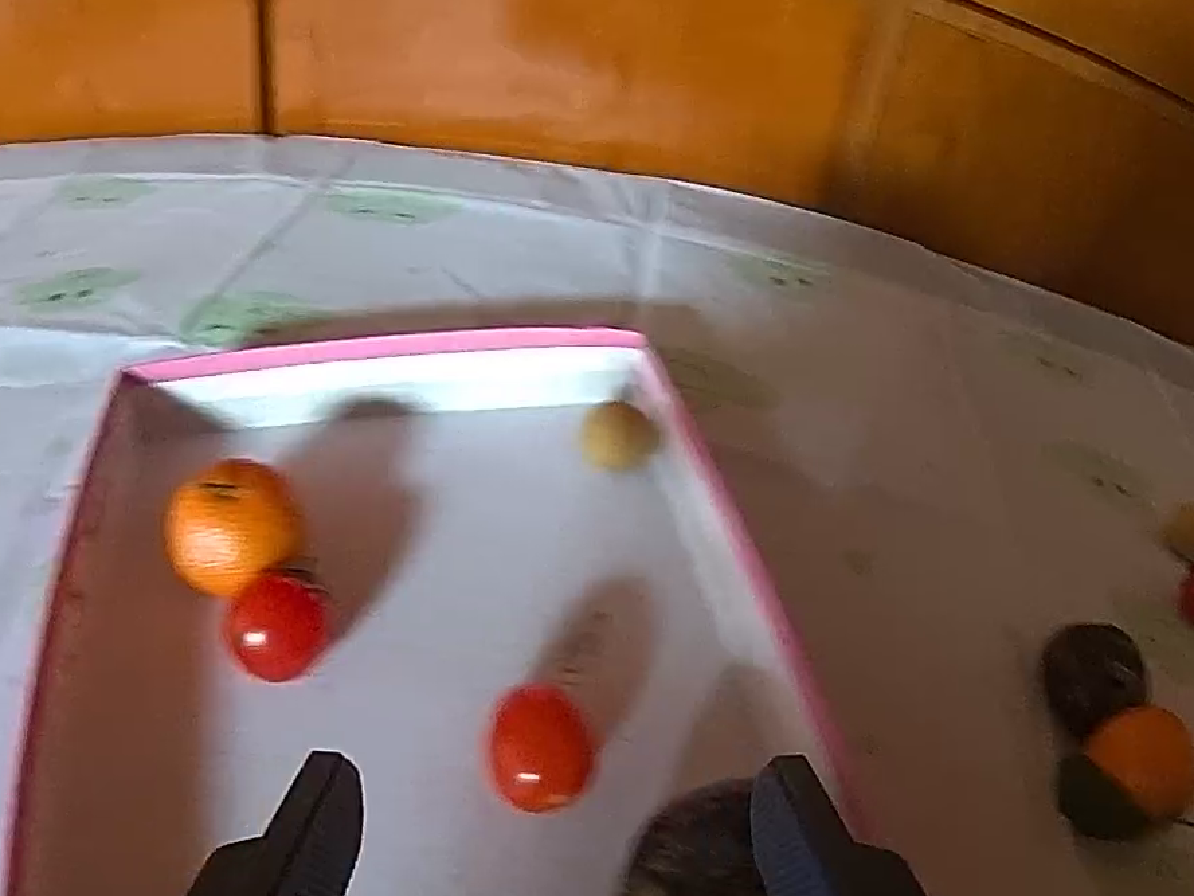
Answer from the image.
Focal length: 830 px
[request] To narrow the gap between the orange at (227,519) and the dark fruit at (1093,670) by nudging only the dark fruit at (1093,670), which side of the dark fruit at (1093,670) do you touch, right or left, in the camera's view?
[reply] right
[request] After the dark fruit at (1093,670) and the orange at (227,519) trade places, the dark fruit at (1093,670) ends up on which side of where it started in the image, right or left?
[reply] left
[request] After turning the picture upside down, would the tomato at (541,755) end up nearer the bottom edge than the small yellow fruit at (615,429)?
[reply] no
